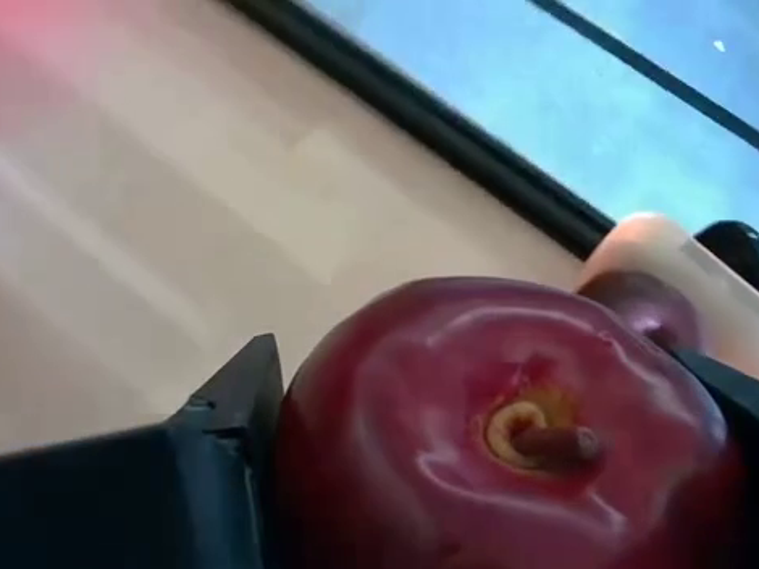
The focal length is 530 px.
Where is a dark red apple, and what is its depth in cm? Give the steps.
Location: (648, 304)
Endpoints: (600, 273), (702, 341)
Apparent span = sqrt((702 - 600)^2 + (341 - 273)^2) = 123 px
True span: about 4.9 cm
Distance from the camera = focal length * true span / apparent span = 530 * 4.9 / 123 = 21.1 cm
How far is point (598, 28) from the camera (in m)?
1.624
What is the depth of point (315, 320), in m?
0.258
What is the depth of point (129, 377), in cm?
23.3
